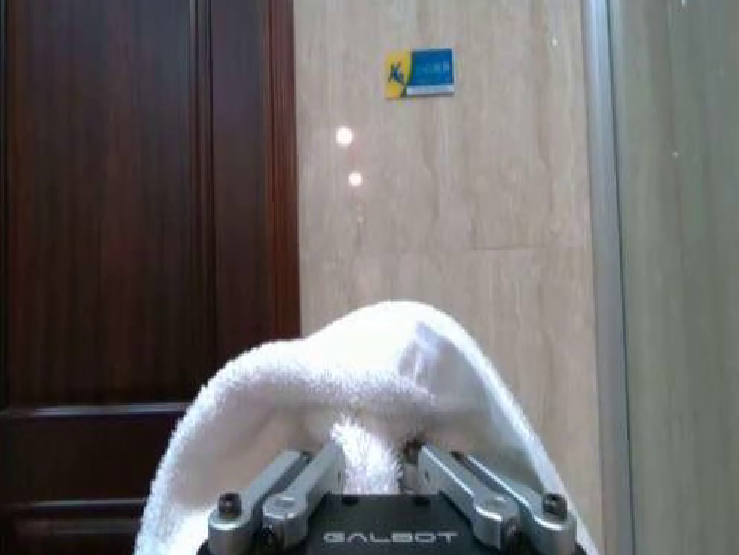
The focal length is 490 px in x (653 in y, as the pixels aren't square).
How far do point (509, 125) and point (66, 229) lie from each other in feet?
2.869

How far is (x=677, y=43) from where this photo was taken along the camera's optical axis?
84.3cm

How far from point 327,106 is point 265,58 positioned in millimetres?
130

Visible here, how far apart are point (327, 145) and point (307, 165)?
0.046m

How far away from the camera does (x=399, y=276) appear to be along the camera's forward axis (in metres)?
0.844

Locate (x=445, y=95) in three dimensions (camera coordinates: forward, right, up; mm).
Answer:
(858, 132, 240)

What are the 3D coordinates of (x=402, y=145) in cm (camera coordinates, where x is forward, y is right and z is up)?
(85.5, 5.6, 17.5)

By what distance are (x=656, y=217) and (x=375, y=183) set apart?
0.467 meters

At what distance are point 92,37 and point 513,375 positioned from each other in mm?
966

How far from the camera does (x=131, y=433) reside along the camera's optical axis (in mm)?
926

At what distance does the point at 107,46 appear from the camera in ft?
3.172

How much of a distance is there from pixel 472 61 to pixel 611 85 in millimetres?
236

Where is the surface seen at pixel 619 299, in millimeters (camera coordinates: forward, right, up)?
(809, 411, -28)

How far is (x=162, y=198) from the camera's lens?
95.2 cm

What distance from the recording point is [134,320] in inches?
36.99

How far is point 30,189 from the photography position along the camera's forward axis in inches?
37.44

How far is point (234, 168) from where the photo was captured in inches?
37.55

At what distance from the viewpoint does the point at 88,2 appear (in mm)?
971
